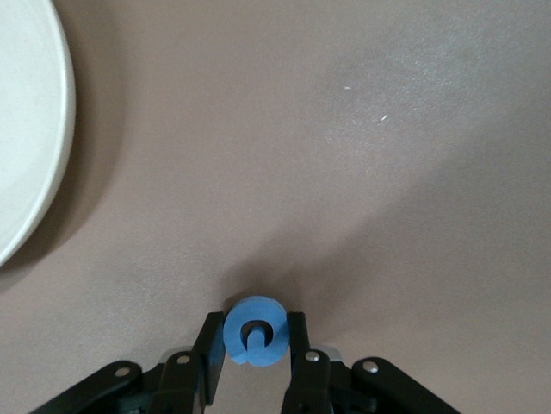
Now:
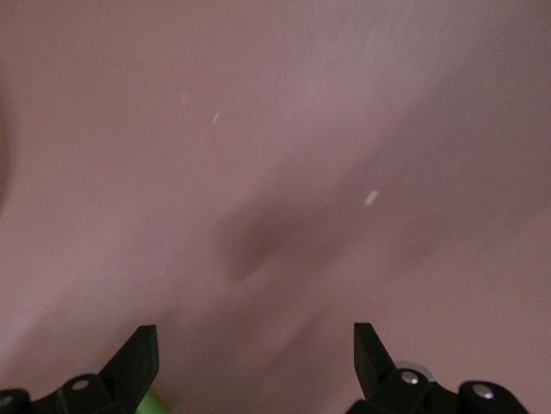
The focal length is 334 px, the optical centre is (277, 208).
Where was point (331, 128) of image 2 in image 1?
[530, 144]
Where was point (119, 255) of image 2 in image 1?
[234, 273]
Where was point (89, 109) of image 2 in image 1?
[228, 90]
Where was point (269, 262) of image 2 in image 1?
[427, 306]
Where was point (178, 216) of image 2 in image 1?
[318, 233]
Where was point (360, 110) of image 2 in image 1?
out of view
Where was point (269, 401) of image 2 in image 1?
out of view
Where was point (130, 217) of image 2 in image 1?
[257, 227]
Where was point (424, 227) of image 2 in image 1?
out of view
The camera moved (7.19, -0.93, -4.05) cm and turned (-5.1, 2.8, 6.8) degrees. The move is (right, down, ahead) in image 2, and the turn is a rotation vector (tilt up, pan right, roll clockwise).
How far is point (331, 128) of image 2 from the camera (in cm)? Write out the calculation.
Same point in image 1: (530, 144)
Lens distortion: small
Without the rotation = (530, 144) rotated by (5.1, -2.8, -6.8) degrees = (500, 87)
Shift in x = 500 - 331 = 169 px
Pixels from centre = 500 - 277 = 223 px
Depth = (focal length × move right - pixels from centre × move ahead) / shift = (334 × 7.19 - 223 × (-4.05)) / 169 = (2401.46 - (-903.15)) / 169 = 3304.61 / 169 = 19.6 cm
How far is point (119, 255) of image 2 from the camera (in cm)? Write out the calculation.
Same point in image 1: (234, 273)
Lens distortion: small
Without the rotation = (234, 273) rotated by (5.1, -2.8, -6.8) degrees = (224, 249)
Shift in x = 224 - 119 = 105 px
Pixels from centre = 224 - 277 = -53 px
Depth = (focal length × move right - pixels from centre × move ahead) / shift = (334 × 7.19 - (-53) × (-4.05)) / 105 = (2401.46 - 214.65) / 105 = 2186.81 / 105 = 20.8 cm
